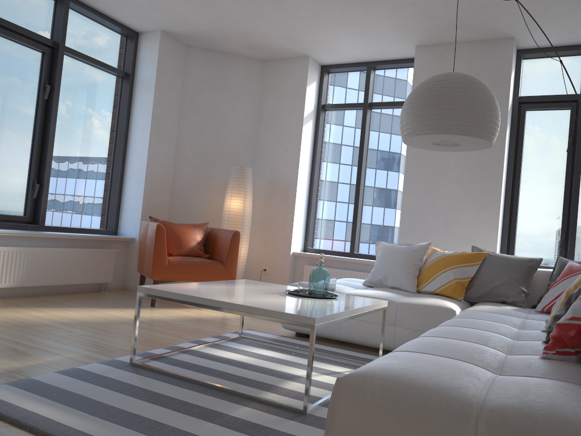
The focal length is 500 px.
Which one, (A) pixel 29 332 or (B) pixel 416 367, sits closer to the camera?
(B) pixel 416 367

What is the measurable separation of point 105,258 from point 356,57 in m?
3.70

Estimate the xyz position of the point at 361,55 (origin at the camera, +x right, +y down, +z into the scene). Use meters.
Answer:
(0.84, -1.93, 5.96)

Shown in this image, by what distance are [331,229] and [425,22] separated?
2623mm

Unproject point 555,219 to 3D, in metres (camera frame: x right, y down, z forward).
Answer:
(2.73, 0.02, 5.19)

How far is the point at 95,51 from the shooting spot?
18.3 feet

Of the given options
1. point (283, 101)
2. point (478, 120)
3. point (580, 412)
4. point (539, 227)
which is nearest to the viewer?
point (580, 412)

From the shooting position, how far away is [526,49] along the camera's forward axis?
5.32 meters

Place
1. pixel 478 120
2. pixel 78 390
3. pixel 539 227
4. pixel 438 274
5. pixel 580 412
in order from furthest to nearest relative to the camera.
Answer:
pixel 539 227
pixel 438 274
pixel 478 120
pixel 78 390
pixel 580 412

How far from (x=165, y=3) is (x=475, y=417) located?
493cm

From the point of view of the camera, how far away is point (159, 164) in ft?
19.4

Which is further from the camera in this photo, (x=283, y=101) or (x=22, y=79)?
(x=283, y=101)

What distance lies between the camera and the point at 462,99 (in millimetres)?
2849

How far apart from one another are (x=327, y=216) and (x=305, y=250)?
0.51m

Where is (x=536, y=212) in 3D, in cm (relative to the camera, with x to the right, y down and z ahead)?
(258, -6, 527)

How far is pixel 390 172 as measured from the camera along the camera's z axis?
6046 mm

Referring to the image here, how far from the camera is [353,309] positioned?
268cm

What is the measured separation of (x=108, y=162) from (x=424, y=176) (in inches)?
141

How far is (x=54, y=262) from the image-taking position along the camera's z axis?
4.81 meters

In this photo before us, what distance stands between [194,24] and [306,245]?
2895 mm

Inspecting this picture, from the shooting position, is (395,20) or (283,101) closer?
(395,20)

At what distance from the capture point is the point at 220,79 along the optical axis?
6293mm

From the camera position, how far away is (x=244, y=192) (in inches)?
231
